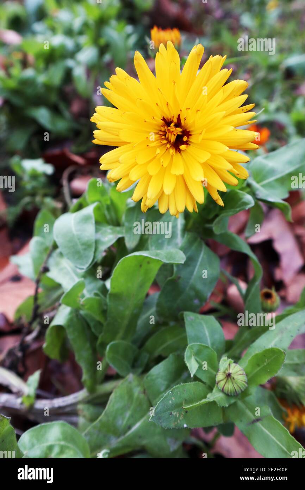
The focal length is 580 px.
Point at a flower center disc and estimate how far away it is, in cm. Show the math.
Pixel: (174, 134)
Edges: (163, 116), (183, 149)
Apparent span = √((183 − 163)² + (149 − 116)²) = 39 px
Real span ≈ 1.6 cm
Depth = focal length × real span ÷ apparent span = 580 × 1.6 ÷ 39 = 23.8 cm
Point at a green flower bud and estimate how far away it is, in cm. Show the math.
Pixel: (231, 378)
Edges: (223, 357), (237, 394)
Apparent span = √((237 − 223)² + (394 − 357)²) = 40 px
Real span ≈ 1.7 cm
Depth = focal length × real span ÷ apparent span = 580 × 1.7 ÷ 40 = 24.6 cm
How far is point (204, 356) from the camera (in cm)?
25.2
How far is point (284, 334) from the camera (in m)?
0.25
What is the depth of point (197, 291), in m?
0.27
